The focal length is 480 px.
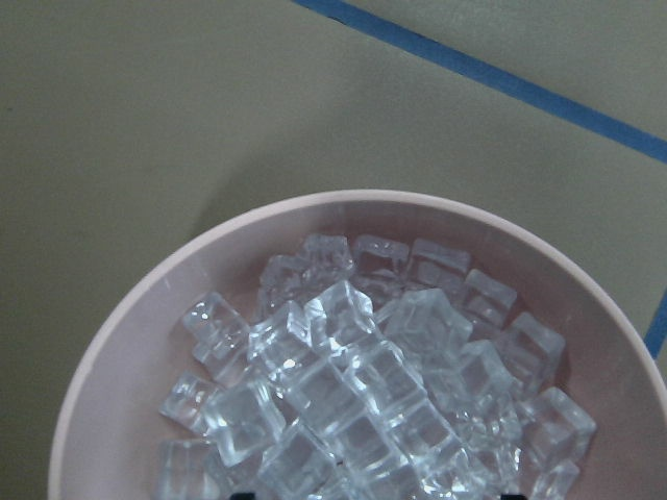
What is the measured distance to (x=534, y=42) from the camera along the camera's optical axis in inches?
9.38

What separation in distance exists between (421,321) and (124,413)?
119 mm

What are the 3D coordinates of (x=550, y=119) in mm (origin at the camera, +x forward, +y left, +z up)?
(240, -108, 64)

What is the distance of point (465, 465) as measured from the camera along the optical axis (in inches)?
7.51

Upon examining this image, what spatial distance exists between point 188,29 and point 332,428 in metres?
0.20

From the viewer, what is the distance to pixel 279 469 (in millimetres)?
188

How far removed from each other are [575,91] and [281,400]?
20.3 centimetres

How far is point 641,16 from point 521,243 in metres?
0.17

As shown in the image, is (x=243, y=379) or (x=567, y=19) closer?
(x=243, y=379)

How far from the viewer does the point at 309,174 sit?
0.24 metres

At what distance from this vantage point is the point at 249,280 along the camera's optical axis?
0.665 feet

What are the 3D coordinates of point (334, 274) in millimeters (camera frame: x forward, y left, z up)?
(196, 0, -11)

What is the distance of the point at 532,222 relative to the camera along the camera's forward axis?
0.796ft

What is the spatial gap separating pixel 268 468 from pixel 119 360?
0.07 meters

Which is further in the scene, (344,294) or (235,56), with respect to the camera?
(235,56)

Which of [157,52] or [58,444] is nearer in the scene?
[58,444]

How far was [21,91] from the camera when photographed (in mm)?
243

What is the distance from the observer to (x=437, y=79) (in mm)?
240

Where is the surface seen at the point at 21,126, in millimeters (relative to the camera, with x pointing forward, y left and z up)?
(244, 159, 62)

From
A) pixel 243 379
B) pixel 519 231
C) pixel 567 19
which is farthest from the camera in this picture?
pixel 567 19

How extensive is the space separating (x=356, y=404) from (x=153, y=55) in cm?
19.4

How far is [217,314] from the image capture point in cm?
19.8

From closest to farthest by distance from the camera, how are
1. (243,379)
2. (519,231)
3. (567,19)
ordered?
(519,231) → (243,379) → (567,19)
